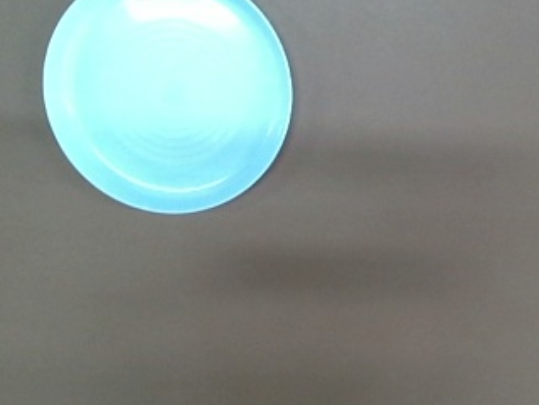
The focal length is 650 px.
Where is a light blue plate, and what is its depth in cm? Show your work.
Position in the image: (165, 68)
Edges: (82, 174), (253, 3)
Size in the image = sqrt((253 - 82)^2 + (174 - 3)^2) = 242 px
Physical size ≈ 18.7 cm
Distance = focal length * physical size / size in the image = 650 * 18.7 / 242 = 50.2 cm
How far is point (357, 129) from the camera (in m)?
0.522
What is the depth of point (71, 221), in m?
0.528
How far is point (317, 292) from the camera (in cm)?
55.3
